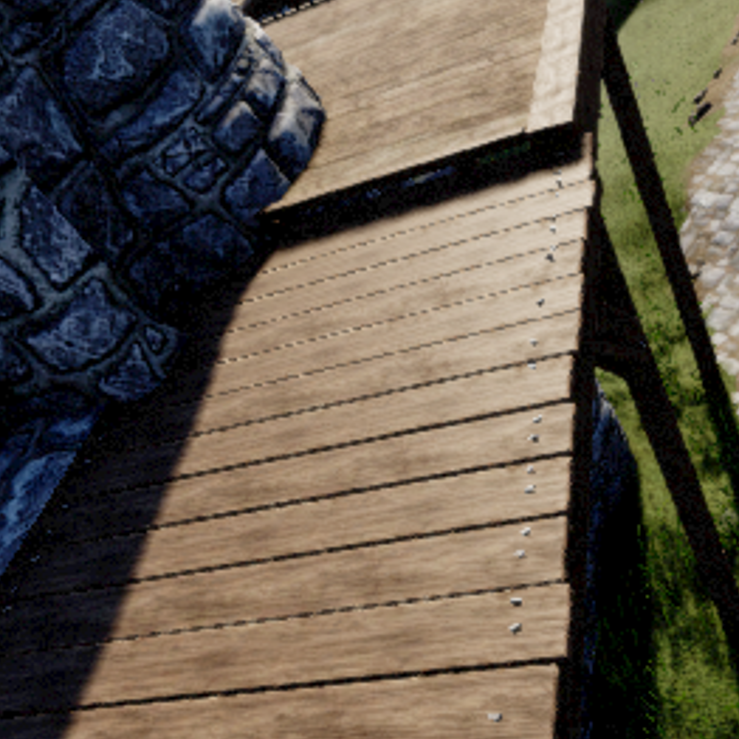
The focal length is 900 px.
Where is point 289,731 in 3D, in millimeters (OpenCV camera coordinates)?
(-265, 1285, 3286)

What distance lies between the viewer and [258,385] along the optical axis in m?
5.16

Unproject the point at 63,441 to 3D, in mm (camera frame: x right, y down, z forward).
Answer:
(-1745, 415, 5545)

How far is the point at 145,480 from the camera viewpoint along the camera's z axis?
4948 mm

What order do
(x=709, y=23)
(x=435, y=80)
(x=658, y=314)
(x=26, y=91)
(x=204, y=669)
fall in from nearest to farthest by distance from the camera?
(x=204, y=669) < (x=26, y=91) < (x=435, y=80) < (x=658, y=314) < (x=709, y=23)

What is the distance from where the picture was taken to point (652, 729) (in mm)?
8601

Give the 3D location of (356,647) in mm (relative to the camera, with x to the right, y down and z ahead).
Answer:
(-28, 1036, 3421)

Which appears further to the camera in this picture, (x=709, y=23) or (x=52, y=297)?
(x=709, y=23)

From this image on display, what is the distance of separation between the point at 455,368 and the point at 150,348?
2153 millimetres

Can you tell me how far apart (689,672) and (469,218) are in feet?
19.0

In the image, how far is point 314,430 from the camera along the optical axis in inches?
180

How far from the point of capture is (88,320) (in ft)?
17.6

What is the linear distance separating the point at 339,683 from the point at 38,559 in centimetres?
213

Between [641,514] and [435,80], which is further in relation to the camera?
[641,514]

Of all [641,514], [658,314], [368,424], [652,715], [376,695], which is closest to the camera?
[376,695]

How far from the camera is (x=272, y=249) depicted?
6424 mm

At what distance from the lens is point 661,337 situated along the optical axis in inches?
518

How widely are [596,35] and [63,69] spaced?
4.03 metres

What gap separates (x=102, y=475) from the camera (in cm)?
519

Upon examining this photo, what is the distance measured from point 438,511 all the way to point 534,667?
90cm

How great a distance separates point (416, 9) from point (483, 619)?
704cm

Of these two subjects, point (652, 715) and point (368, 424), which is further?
point (652, 715)

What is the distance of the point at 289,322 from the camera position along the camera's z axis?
217 inches
